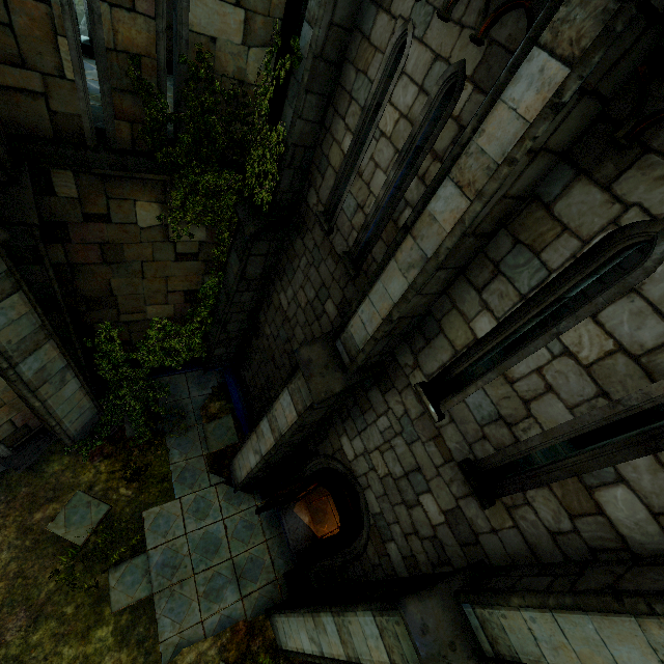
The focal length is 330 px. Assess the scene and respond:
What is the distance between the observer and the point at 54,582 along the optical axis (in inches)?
253

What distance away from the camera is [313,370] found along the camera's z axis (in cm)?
470

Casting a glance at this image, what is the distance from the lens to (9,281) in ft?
15.6

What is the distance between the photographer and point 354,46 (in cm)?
426

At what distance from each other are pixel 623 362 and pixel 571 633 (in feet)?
6.65

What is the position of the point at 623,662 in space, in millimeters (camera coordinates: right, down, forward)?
(1911, 2169, 2180)

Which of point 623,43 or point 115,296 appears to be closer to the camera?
point 623,43

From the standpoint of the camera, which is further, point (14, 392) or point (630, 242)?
point (14, 392)

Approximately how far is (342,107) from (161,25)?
2.47 m

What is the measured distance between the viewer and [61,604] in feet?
20.6

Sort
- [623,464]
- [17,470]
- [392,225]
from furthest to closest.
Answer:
1. [17,470]
2. [392,225]
3. [623,464]

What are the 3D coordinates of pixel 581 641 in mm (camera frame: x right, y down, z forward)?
(1795, 2228, 2389)

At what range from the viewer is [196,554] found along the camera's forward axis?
7.27 m

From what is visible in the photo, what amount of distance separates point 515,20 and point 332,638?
7.56 m

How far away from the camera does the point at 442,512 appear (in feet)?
13.1

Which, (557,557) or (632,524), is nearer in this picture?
(632,524)

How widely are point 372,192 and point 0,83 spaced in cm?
479

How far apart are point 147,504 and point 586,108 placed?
953cm

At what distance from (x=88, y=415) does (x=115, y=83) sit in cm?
669

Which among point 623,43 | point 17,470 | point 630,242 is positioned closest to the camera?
point 623,43

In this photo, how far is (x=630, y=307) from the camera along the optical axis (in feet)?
7.45

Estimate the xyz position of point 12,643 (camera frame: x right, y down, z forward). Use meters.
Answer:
(-5.59, 5.47, 5.82)

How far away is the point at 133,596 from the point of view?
6.58 meters
